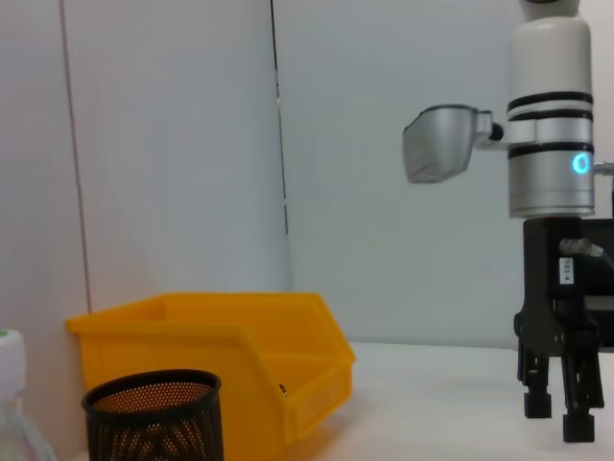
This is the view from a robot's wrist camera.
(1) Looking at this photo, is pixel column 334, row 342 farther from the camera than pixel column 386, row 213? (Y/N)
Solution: N.
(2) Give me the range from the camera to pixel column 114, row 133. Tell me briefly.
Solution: Estimated at 62.2 cm.
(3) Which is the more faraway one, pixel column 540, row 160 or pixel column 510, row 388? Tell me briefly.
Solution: The farther one is pixel column 510, row 388.
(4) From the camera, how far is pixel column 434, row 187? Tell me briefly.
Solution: Around 85.3 cm.
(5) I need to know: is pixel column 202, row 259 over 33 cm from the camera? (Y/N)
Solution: Y.
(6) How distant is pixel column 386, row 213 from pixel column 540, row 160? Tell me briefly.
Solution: 41.9 cm or so.
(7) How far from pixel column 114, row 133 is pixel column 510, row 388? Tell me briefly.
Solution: I get 48.0 cm.
